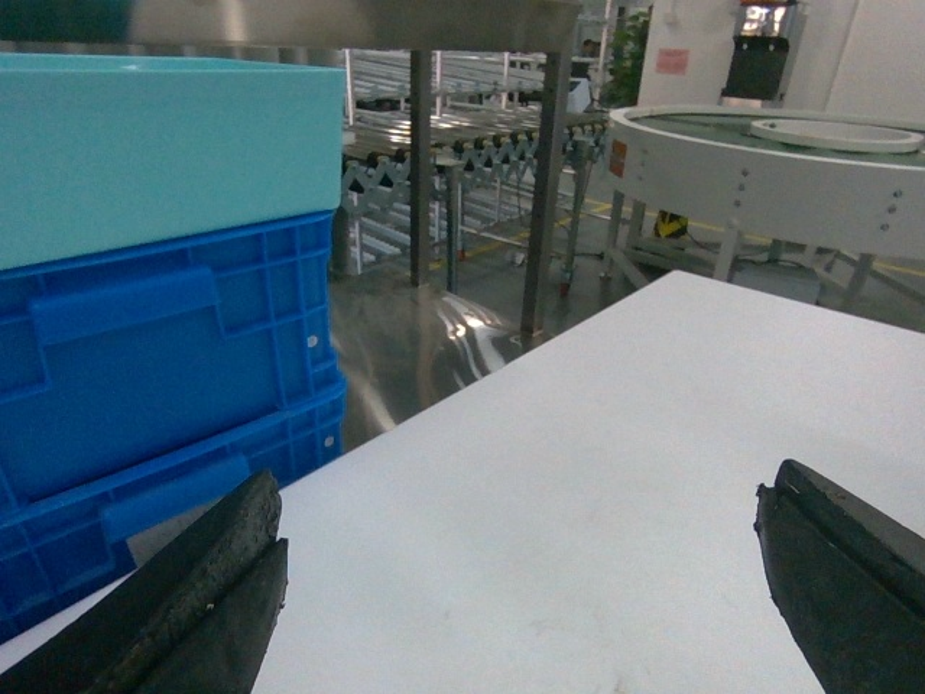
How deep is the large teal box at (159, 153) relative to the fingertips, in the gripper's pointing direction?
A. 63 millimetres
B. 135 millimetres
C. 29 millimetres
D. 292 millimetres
D

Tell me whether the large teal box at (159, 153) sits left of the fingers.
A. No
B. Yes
B

